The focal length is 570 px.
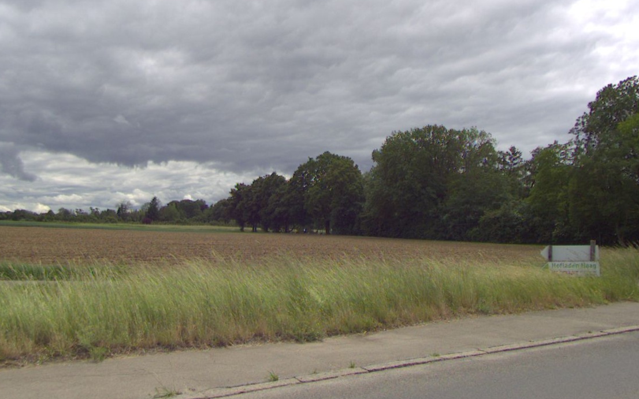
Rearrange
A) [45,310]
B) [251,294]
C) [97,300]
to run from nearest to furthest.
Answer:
1. [45,310]
2. [97,300]
3. [251,294]

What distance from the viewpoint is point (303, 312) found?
8.19 m

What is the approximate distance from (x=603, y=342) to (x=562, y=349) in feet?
3.17

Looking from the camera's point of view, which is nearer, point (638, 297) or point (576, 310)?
point (576, 310)

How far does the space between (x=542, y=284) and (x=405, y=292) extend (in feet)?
12.4

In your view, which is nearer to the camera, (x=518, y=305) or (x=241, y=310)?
(x=241, y=310)

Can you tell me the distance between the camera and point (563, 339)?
821cm

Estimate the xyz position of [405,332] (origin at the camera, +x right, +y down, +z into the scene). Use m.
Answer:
(1.20, 1.82, 8.31)

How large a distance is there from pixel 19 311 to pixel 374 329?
191 inches

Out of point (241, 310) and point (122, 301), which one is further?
point (241, 310)

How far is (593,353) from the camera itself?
746cm

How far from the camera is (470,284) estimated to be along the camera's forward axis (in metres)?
10.9

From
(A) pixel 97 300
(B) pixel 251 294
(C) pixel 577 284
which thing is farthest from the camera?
(C) pixel 577 284

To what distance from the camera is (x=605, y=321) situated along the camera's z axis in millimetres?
9735

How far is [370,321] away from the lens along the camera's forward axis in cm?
866

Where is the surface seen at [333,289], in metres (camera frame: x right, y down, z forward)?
(0.20, 1.38, 9.24)

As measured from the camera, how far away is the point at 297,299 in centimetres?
855

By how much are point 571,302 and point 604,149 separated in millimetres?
82792

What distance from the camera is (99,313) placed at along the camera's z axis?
6720 millimetres

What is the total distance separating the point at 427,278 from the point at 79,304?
240 inches

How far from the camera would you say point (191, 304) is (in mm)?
7527

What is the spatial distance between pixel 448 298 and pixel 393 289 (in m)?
1.28

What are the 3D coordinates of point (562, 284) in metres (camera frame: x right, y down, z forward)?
(5.06, 1.75, 12.87)
